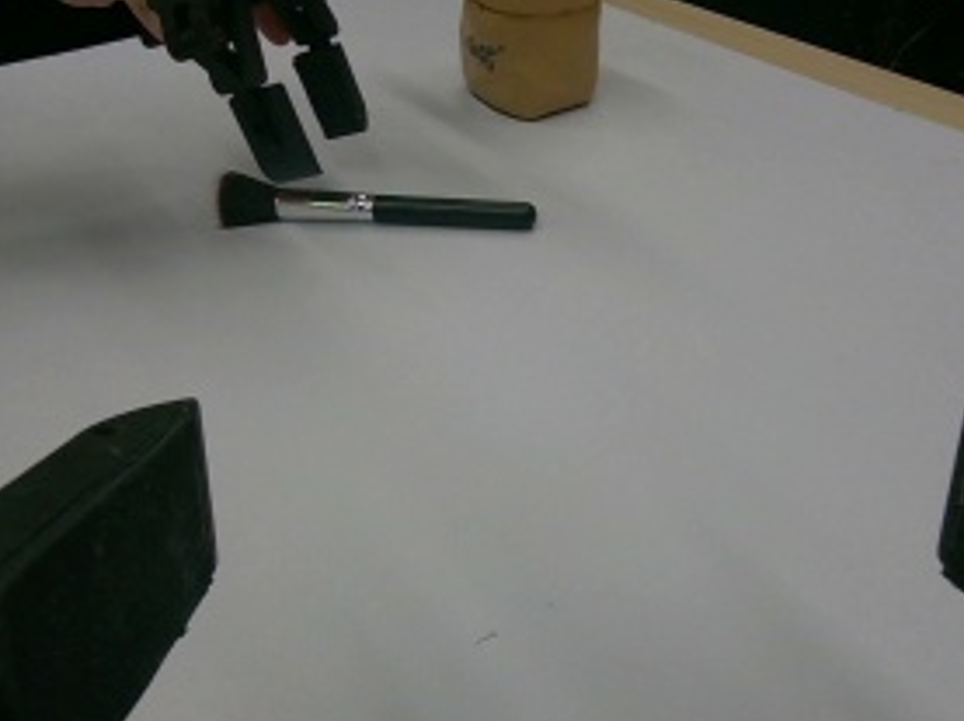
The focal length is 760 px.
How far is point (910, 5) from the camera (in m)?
1.67
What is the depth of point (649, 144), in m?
0.40
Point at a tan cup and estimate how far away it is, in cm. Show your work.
Pixel: (530, 19)
Endpoints: (461, 40), (596, 40)
Apparent size = 596 - 461 = 135 px
True size ≈ 7.4 cm
Distance = focal length · true size / apparent size = 760 · 7.4 / 135 = 41.7 cm
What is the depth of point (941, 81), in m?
1.68
